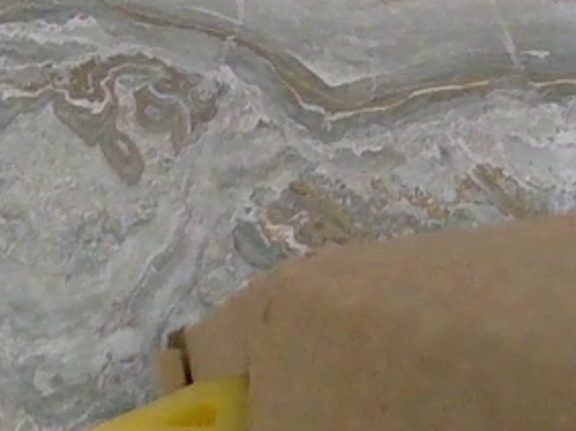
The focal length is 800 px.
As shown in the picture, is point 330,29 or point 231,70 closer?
point 231,70

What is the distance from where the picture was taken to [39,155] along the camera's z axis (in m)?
0.233

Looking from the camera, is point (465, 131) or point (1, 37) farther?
point (465, 131)

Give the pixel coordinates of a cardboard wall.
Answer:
[540,407]

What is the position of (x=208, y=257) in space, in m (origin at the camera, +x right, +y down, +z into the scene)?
(-0.023, 0.012, 0.230)

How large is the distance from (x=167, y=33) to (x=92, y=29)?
0.026m

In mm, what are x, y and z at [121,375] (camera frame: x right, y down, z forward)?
(-43, 41, 208)

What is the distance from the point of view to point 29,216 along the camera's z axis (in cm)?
22.3

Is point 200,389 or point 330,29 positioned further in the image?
point 330,29

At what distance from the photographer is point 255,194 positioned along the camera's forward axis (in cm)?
24.5

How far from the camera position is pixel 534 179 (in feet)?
0.901

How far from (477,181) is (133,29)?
126 mm

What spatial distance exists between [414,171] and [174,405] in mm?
191

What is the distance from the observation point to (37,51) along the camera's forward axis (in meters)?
0.251

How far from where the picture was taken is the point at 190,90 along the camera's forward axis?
0.258 meters

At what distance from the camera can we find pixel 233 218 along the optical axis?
23.9 cm

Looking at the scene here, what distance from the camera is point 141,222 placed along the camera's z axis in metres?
0.231

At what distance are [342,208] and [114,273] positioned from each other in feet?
0.240
